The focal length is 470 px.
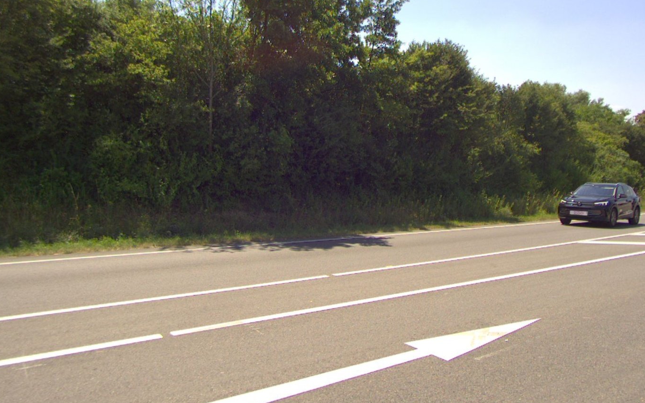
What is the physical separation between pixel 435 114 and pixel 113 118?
13124 millimetres

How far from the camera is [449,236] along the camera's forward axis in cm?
1259

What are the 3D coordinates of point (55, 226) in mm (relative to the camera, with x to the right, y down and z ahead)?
(-6470, 591, 11063)

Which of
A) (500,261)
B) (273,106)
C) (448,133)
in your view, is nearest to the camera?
(500,261)

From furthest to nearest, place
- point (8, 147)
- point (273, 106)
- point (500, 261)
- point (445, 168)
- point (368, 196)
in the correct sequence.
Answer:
point (445, 168) → point (368, 196) → point (273, 106) → point (8, 147) → point (500, 261)

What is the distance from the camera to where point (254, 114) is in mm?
15423

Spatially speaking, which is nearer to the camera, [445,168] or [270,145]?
[270,145]

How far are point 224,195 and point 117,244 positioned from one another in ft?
17.9

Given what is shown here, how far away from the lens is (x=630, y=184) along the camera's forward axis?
42.3 m

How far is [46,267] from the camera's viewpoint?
7.28m

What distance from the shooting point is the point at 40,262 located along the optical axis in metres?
7.43

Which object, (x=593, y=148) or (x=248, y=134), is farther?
(x=593, y=148)

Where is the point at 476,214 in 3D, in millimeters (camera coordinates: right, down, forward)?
(7038, 556, 21807)

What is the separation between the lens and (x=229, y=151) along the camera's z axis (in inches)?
591

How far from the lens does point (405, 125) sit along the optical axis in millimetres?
21538

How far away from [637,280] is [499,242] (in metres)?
3.99

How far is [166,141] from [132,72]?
2.20 metres

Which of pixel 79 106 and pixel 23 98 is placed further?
pixel 79 106

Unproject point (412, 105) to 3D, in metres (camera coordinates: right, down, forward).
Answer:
(4.14, -4.30, 21.78)

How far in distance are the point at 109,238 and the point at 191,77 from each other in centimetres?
636

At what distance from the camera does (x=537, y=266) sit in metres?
8.49

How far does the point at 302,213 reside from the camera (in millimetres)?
15959

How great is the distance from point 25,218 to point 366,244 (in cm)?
794
